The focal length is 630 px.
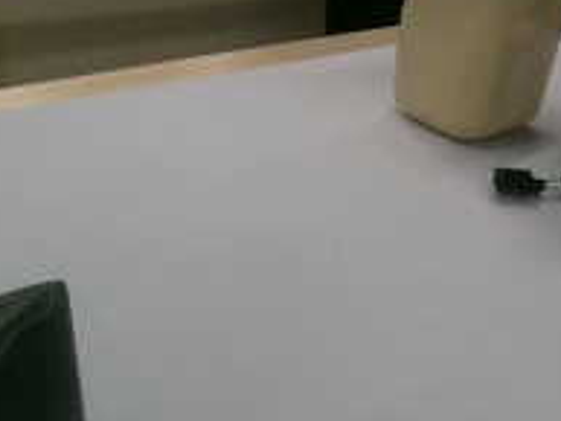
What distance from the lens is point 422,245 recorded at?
30.7 centimetres

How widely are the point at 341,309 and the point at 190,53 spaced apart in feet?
5.304

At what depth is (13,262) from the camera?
0.283 m

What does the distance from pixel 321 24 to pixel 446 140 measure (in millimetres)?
1700

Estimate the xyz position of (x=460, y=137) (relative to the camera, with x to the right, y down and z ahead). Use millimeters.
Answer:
(117, -47, 408)

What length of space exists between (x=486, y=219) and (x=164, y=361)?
0.616 ft

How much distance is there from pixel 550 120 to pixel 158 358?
34.6 cm

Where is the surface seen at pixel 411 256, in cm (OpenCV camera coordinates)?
(6.3, 2.2, 29.8)

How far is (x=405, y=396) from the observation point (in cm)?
22.2

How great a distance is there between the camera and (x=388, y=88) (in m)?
0.490

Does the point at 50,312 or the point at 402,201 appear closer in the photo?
the point at 50,312

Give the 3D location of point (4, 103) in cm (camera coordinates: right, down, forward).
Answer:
(-20.5, -7.9, 48.9)

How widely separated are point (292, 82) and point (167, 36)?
1313mm

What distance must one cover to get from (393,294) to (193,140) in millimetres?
181

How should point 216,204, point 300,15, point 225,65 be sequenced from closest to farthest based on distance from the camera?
1. point 216,204
2. point 225,65
3. point 300,15

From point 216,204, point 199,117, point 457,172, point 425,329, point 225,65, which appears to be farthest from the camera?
point 225,65

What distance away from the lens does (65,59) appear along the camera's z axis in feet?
5.188

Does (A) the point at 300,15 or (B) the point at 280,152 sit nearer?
(B) the point at 280,152

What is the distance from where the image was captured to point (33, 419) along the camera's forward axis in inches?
2.98

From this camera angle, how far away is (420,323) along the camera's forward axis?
0.257 m

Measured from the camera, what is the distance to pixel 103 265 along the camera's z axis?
28.4 centimetres

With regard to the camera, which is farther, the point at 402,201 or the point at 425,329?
the point at 402,201

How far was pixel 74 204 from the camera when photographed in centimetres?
32.8
